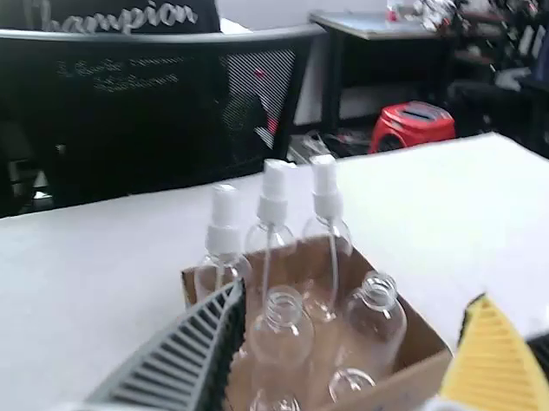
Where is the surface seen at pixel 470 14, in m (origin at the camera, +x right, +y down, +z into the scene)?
(1.062, -1.037, 2.125)

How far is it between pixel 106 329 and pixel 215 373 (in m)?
0.29

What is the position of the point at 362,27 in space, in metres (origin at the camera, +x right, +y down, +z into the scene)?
(0.478, -0.963, 2.125)

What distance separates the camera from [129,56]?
0.52 m

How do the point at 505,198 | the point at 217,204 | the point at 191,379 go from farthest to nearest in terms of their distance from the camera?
the point at 505,198 > the point at 217,204 > the point at 191,379

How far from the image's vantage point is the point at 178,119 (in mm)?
625

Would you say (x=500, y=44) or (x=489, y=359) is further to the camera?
(x=500, y=44)

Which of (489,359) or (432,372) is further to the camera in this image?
(432,372)

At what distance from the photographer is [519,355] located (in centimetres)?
9.1

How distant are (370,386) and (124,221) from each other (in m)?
0.33

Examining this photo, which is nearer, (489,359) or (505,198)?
(489,359)

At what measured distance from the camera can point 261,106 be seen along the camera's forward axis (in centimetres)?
68.4

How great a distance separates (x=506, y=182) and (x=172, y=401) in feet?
2.13

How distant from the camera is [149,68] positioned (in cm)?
54.7

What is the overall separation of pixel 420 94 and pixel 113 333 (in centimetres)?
279.6

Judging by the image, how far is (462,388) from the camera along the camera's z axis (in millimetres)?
83

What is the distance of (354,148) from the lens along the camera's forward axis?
8.408ft

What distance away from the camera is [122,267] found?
0.40m

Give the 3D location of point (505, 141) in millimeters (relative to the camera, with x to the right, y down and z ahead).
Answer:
(432, -119, 734)

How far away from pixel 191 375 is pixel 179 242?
36.5cm

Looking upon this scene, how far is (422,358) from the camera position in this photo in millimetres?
296

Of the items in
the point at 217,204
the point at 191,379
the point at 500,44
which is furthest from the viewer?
the point at 500,44

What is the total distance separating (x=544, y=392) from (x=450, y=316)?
31.4 centimetres
